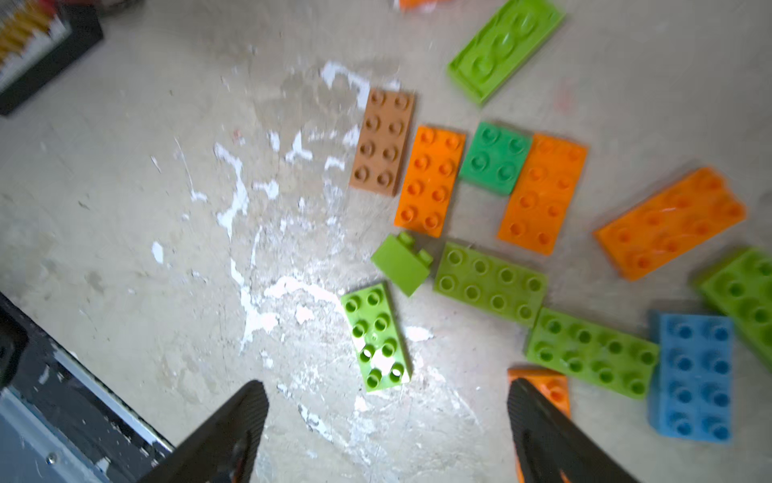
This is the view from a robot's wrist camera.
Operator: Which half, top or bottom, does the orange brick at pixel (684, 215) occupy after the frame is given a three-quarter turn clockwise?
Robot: top
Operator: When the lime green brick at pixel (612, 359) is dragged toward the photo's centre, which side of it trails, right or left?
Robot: right
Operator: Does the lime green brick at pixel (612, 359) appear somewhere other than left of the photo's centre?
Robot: yes
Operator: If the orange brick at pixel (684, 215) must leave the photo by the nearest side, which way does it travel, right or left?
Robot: right
